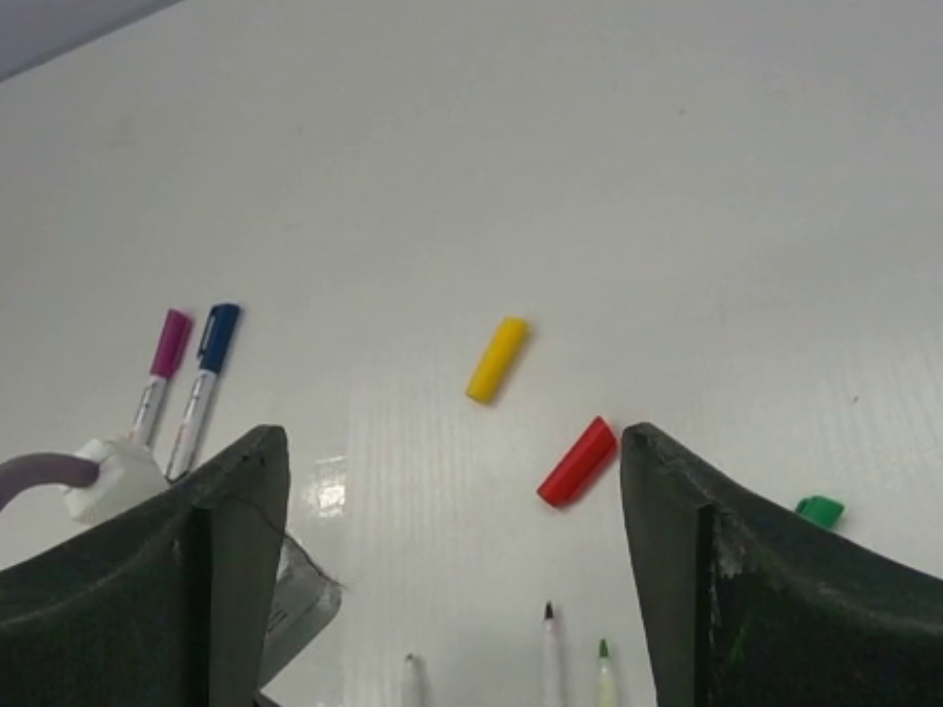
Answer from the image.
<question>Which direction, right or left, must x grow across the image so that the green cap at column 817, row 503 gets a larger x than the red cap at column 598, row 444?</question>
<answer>right</answer>
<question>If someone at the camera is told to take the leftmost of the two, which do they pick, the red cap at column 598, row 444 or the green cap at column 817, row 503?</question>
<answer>the red cap</answer>
